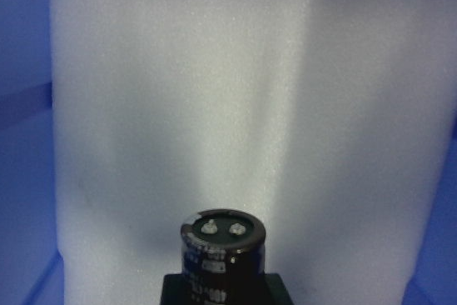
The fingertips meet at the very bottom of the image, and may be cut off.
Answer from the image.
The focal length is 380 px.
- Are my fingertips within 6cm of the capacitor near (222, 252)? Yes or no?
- Yes.
